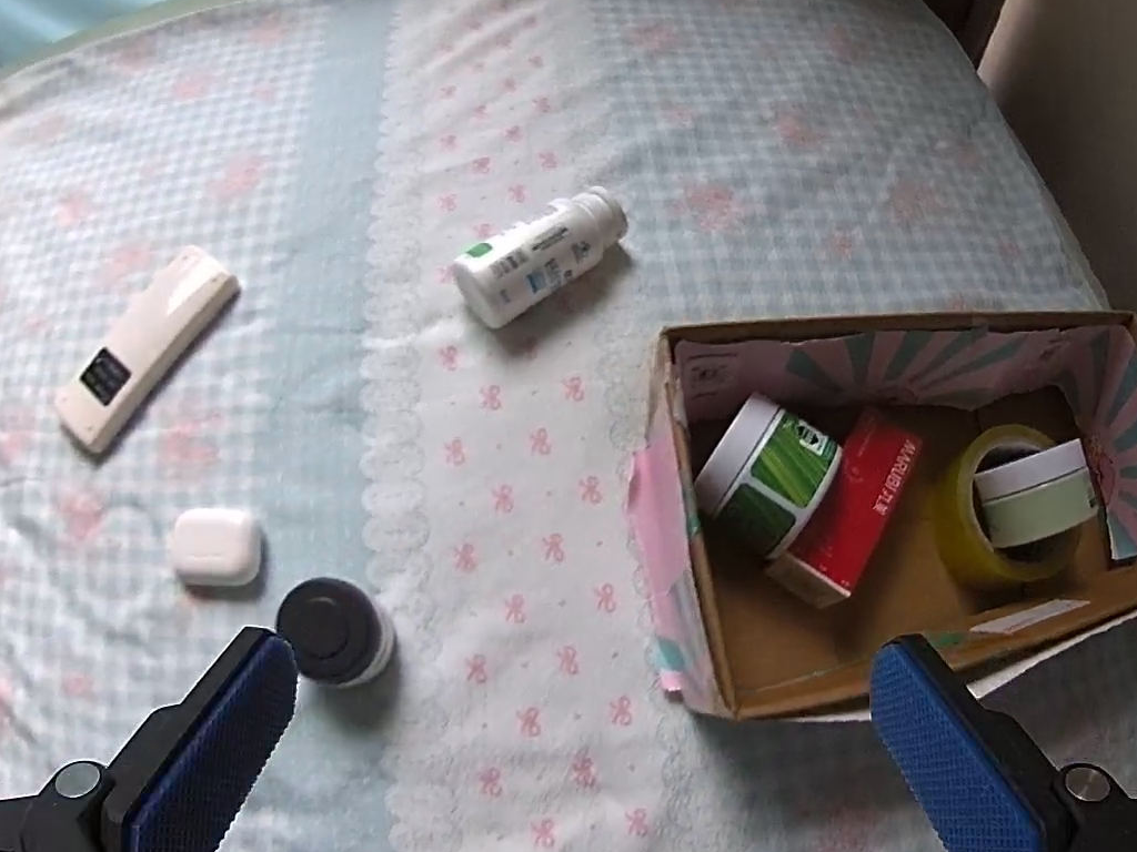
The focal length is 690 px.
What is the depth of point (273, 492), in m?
0.371
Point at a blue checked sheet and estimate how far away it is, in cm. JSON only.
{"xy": [540, 540], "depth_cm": 36.9}
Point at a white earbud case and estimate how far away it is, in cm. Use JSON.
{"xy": [215, 546], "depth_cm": 34.0}
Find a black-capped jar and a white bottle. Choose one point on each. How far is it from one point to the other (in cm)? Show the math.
Black-capped jar: pixel (335, 634), depth ≈ 30.3 cm
White bottle: pixel (536, 257), depth ≈ 38.7 cm
Gap in the image plane ≈ 21.8 cm
Depth gap = 38.7 - 30.3 = 8.4 cm
Total distance = √(gap in the image plane² + depth gap²) = √(21.8² + 8.4²) = 23.4 cm
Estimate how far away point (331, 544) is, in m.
0.363
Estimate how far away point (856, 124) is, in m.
0.498
